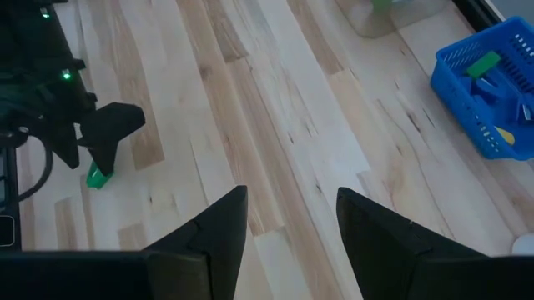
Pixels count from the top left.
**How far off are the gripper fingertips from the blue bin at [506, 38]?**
40.4 cm from the fingertips.

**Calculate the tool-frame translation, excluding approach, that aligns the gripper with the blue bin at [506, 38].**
Move 29.0 cm right and 6.9 cm up.

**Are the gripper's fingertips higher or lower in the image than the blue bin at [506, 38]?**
In the image, the gripper's fingertips appear lower than the blue bin at [506, 38].

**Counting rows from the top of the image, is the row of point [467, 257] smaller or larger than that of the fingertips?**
The row number is larger for point [467, 257].

